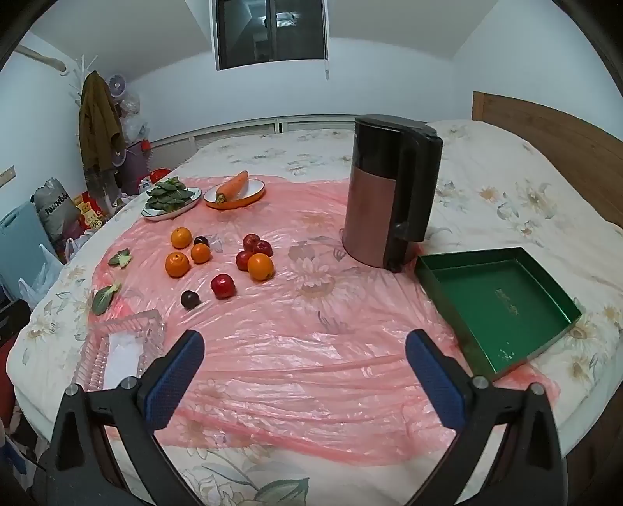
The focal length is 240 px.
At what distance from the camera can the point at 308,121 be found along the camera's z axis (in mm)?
1795

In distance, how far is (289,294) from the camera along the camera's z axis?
32.7cm

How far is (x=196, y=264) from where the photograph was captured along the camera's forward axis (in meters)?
0.404

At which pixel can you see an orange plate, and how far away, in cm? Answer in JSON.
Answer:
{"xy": [244, 200], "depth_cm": 56.6}

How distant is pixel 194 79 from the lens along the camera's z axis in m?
1.464

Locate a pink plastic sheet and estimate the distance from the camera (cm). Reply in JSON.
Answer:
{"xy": [304, 350], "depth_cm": 25.0}

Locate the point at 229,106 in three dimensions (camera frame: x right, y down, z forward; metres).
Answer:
(-0.651, -1.336, 1.670)

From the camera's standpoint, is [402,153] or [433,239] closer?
[402,153]

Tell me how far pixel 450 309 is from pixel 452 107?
91.89 inches

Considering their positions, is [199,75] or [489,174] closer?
[489,174]

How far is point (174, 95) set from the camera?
60.07 inches

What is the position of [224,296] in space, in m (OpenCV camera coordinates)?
(-0.114, 0.049, 0.323)

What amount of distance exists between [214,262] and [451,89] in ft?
7.987

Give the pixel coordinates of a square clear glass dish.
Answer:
(117, 350)

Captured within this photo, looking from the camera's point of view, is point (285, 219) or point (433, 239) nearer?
point (433, 239)

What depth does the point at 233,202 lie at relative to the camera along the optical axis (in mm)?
562

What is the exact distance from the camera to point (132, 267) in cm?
38.5

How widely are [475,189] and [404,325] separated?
0.644 metres

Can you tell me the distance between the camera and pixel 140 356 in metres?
0.233

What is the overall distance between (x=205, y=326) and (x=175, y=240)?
0.232 m

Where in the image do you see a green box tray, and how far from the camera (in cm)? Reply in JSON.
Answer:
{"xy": [495, 307], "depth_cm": 28.1}
